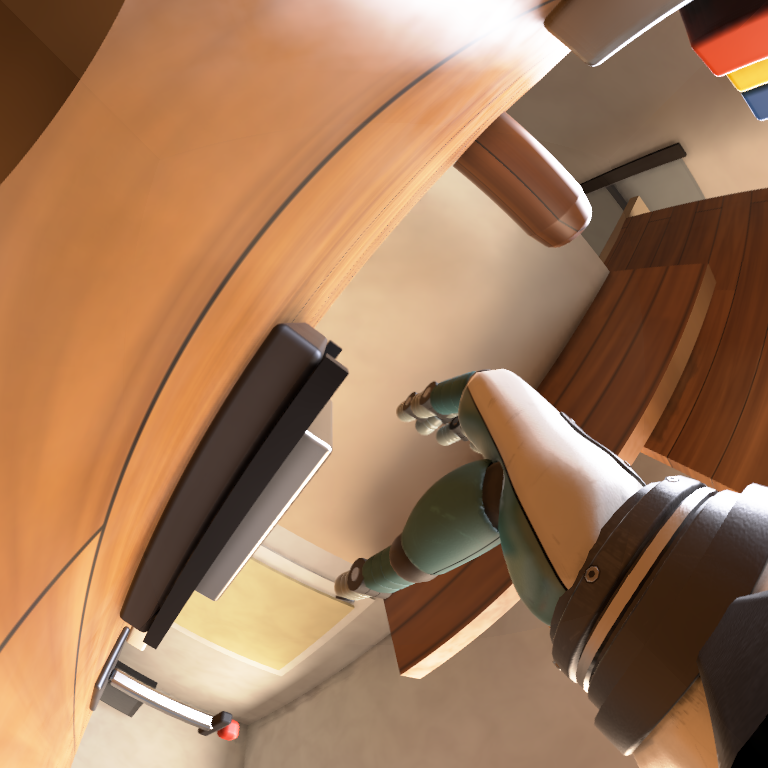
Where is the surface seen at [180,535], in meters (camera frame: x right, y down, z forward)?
(-0.093, 0.070, 0.122)

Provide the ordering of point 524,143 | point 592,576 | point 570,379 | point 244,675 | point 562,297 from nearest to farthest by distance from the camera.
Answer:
1. point 592,576
2. point 524,143
3. point 570,379
4. point 562,297
5. point 244,675

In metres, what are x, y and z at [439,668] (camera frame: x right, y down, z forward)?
(0.370, 1.898, 1.624)

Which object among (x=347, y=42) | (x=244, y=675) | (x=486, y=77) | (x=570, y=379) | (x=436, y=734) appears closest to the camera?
(x=347, y=42)

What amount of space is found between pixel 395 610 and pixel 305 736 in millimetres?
3165

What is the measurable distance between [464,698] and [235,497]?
7.379 feet

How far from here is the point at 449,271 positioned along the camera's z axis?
625 millimetres

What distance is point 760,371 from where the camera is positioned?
0.29 meters

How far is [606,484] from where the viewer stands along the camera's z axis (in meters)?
0.06

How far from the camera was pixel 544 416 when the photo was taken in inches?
3.80

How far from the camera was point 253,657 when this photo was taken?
2.06m

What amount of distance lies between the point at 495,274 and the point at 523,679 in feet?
6.39

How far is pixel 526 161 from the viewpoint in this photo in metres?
0.39

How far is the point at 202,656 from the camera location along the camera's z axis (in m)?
2.06

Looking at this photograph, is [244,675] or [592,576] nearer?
[592,576]

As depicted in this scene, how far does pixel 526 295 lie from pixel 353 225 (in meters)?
0.64

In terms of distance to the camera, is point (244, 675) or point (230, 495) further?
point (244, 675)

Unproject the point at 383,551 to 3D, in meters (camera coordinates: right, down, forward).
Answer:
(0.000, 0.069, 0.125)

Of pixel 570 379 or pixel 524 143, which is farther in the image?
pixel 570 379

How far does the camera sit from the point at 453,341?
65.2cm

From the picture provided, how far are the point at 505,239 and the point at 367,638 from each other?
2.94m

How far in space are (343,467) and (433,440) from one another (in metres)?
0.20

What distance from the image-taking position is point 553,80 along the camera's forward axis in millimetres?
715
